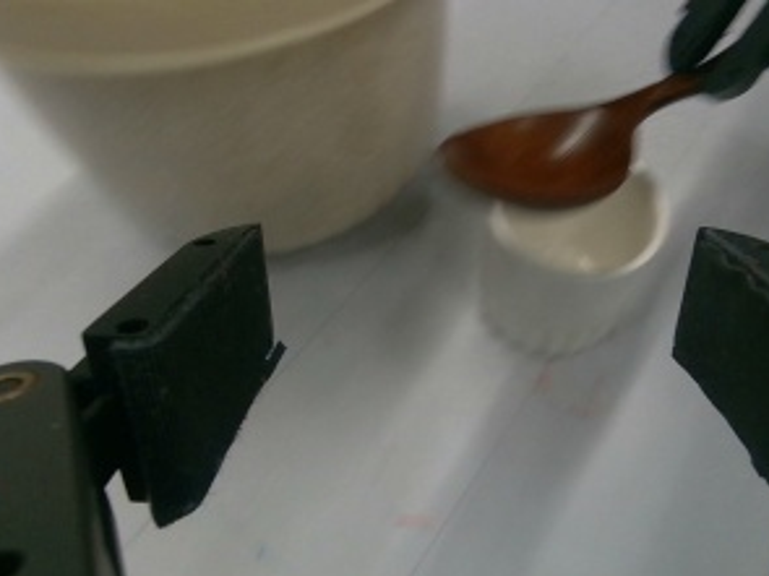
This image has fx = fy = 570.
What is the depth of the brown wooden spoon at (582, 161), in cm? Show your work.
Actual size: about 3.1 cm
Endpoints: (569, 110), (593, 198)
Size in pixels = sqrt((593 - 569)^2 + (198 - 110)^2) = 91 px
Distance from the camera = focal length * actual size / size in pixels = 570 * 3.1 / 91 = 19.4 cm
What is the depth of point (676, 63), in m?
0.197
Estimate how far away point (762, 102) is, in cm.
32.2
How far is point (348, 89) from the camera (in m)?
0.190
